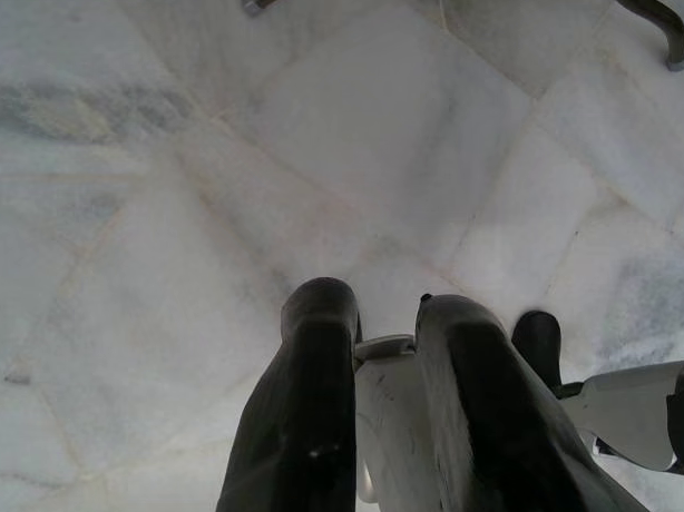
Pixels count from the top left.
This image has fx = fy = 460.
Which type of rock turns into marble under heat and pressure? Limestone
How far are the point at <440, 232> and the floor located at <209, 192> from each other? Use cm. 32.6 centimetres
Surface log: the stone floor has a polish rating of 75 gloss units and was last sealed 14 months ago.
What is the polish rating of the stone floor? 75 gloss units
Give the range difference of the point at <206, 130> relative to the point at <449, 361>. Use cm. 54.9 centimetres
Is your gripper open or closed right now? It looks partly open, with a gap between the two dark fingers.
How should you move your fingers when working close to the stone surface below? Lower them slowly and gently so the tips don't scrape or strike the hard stone.
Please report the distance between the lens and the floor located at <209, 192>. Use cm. 61.9 centimetres
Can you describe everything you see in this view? I'm looking down at a pale, marble-like stone surface with grey veining and irregular joints. Dark, rounded gripper fingers and some white parts reach in from the bottom, with another dark-tipped white part at the lower right. Parts of dark, curved objects with metallic-looking ends show at the top edge.
